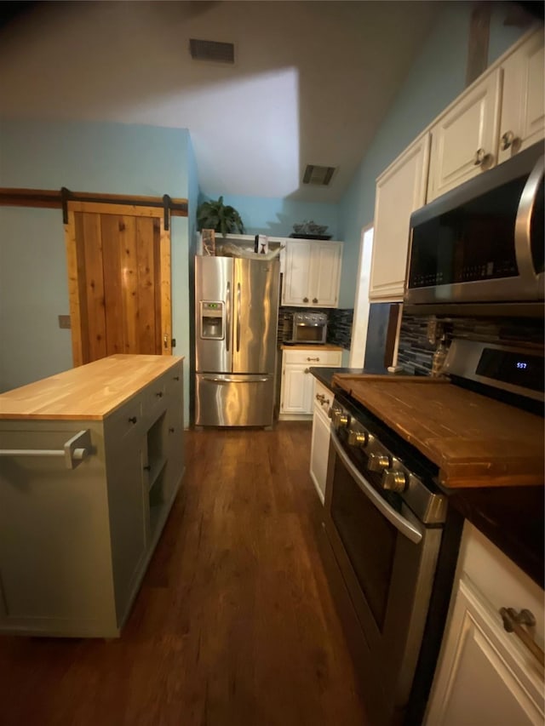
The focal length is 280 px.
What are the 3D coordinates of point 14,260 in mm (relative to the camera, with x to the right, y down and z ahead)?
(-2372, -938, 2564)

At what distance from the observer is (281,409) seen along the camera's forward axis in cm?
332

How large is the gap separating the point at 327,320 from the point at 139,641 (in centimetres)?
314

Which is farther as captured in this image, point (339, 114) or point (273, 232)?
point (273, 232)

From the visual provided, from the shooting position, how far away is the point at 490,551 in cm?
55

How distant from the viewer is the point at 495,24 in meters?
1.23

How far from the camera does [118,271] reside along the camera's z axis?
268 centimetres

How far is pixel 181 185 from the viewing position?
8.46ft

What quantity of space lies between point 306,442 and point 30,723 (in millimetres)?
2297

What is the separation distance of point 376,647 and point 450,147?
5.81 ft

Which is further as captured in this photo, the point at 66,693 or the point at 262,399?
the point at 262,399

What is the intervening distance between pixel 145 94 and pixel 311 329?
2.51 metres

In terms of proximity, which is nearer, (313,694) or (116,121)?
(313,694)

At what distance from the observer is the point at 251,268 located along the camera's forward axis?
2.72 metres

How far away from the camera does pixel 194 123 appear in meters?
2.45

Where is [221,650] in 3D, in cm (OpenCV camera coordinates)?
(-20, 111, 108)

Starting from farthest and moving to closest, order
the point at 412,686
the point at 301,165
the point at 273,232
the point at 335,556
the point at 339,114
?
the point at 273,232 > the point at 301,165 > the point at 339,114 > the point at 335,556 > the point at 412,686

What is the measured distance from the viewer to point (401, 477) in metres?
0.72

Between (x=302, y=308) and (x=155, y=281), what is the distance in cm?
180

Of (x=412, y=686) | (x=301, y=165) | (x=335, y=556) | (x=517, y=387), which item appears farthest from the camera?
(x=301, y=165)

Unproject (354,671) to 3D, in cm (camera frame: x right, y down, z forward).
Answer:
(31, 115, 104)

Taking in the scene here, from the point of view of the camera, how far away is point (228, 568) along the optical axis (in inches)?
56.1

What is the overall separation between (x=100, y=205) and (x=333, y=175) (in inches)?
93.4
